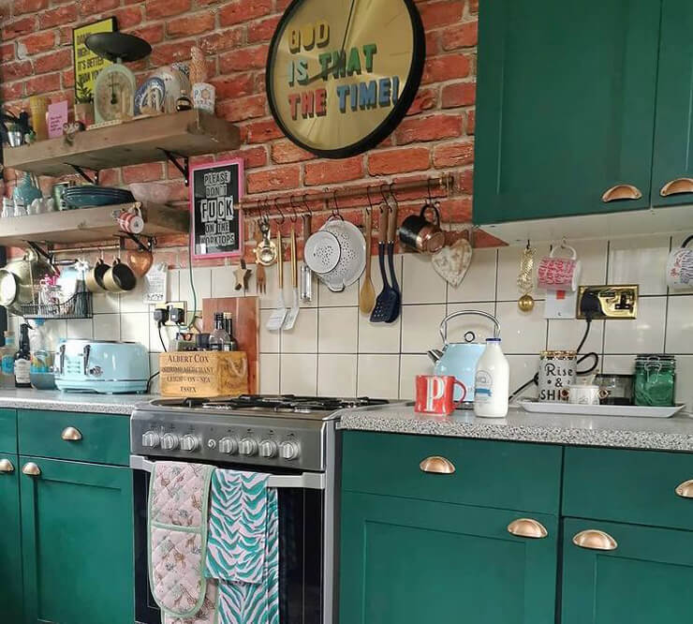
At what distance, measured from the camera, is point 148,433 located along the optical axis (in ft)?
5.20

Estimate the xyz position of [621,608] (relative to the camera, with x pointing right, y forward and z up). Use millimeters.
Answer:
(546, 1083, -589)

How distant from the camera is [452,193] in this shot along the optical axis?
1.77 metres

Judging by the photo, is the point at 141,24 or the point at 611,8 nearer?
the point at 611,8

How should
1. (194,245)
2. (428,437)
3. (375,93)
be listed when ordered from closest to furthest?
1. (428,437)
2. (375,93)
3. (194,245)

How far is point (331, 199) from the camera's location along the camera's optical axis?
1938 millimetres

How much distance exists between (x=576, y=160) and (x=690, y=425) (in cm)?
67

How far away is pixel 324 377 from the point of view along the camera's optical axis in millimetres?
1965

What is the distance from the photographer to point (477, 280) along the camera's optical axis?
1740mm

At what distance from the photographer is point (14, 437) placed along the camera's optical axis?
1848mm

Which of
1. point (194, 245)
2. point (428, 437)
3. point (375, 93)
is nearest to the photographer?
point (428, 437)

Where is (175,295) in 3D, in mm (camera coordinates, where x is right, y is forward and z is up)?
(-707, 2256, 68)

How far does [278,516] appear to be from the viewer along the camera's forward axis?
139cm

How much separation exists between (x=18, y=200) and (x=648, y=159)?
2.45m

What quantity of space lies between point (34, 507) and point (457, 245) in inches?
64.3

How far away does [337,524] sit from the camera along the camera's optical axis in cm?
138

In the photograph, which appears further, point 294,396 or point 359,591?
point 294,396

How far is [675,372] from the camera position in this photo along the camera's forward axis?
1.50 meters

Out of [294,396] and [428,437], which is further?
[294,396]

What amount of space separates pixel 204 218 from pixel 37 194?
88 centimetres

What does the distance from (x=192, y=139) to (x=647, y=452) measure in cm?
174

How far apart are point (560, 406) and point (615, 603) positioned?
47cm

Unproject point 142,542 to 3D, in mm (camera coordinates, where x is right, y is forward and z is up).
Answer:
(-607, 1625, -688)
